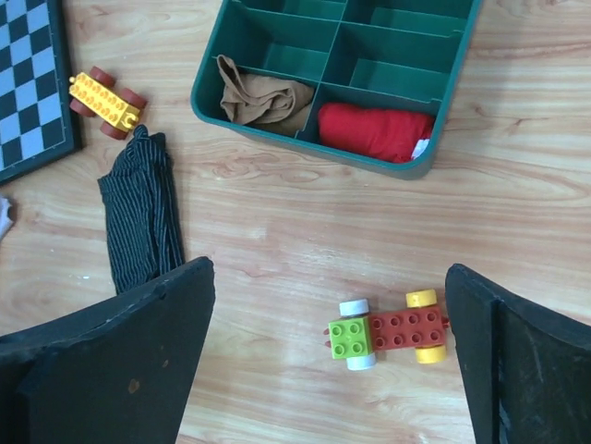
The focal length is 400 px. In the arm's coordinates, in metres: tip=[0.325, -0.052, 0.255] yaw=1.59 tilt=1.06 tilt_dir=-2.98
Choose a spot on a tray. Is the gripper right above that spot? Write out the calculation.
Tray: pixel (372, 50)
Going straight down, the gripper lands at: (402, 278)
Gap right in the picture ~ -0.020 m
Gap up in the picture ~ 0.223 m
Picture right, in the arm's axes = (cos(yaw), sin(yaw)) = (cos(1.59), sin(1.59)) = (-0.019, 1.000)
Picture up, in the arm's axes = (-sin(yaw), cos(yaw)) = (-1.000, -0.019)
Move = gap right * picture right + gap up * picture up = -0.020 * (-0.019, 1.000) + 0.223 * (-1.000, -0.019) = (-0.223, -0.024) m
New position = tip + move = (0.325, -0.052) + (-0.223, -0.024) = (0.102, -0.076) m
Distance to move = sqrt((-0.223)**2 + (-0.024)**2) = 0.224 m
Lined up (within 0.02 m)? 0.224 >= 0.02, so no
